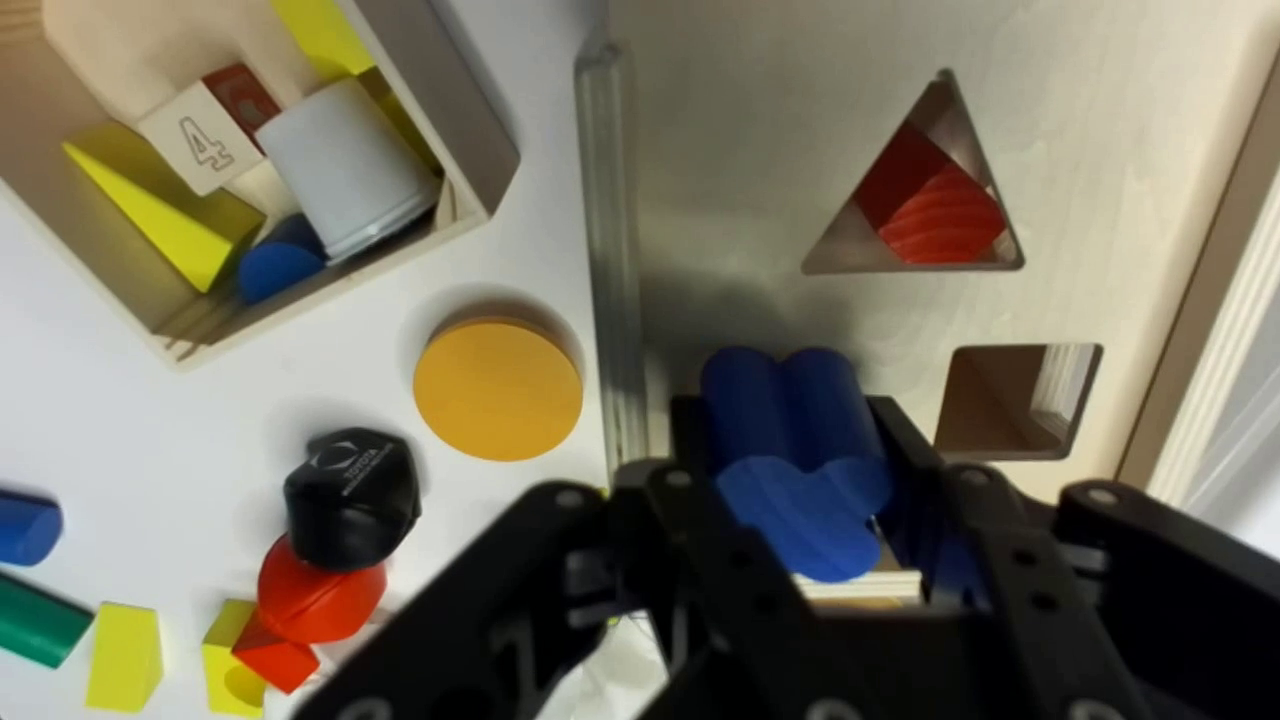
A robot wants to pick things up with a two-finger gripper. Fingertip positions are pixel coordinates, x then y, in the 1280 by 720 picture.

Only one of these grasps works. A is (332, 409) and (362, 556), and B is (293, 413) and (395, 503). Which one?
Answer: A

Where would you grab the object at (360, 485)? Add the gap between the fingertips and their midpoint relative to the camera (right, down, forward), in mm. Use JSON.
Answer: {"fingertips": [[272, 468], [444, 507]], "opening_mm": 78, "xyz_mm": [-132, 57, 337]}

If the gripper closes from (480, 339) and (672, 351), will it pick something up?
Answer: No

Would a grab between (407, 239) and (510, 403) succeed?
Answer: No

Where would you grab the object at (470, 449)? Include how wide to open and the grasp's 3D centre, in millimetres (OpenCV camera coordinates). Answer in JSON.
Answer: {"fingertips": [[400, 349], [602, 405]], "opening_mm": 90, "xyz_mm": [-62, 6, 320]}

